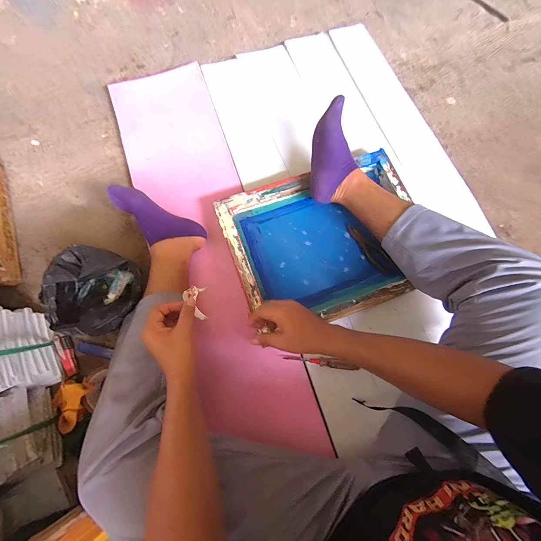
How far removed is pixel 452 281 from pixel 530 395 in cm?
24.7

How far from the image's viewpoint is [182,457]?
35.7 centimetres

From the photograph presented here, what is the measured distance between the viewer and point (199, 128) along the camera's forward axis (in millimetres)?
756

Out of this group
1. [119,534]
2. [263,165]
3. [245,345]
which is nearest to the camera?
[119,534]

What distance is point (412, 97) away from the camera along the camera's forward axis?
31.16 inches

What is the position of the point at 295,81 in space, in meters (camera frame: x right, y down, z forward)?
(0.074, -0.562, 0.808)

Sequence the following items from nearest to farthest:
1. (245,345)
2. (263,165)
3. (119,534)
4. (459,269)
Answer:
(119,534)
(459,269)
(245,345)
(263,165)

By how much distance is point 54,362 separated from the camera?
586 mm

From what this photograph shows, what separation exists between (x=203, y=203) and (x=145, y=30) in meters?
0.620

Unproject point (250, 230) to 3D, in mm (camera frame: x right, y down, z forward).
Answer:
(-51, -101, 690)

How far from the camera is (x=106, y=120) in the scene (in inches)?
30.29

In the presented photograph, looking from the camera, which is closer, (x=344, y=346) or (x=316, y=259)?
(x=344, y=346)

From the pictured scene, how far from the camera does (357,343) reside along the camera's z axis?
1.339 ft

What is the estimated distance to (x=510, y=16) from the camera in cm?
85.7

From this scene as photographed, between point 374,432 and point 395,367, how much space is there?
24.1cm

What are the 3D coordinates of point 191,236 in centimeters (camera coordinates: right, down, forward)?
(-18.2, -7.7, 62.5)

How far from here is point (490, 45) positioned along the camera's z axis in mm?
851

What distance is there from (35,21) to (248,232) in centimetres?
93.3

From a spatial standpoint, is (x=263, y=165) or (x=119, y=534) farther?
(x=263, y=165)

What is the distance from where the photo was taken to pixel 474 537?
0.253m

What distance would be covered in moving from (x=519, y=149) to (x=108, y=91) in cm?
115.4

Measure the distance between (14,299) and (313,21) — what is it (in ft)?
3.762

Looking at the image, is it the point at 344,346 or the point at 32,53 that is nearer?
the point at 344,346
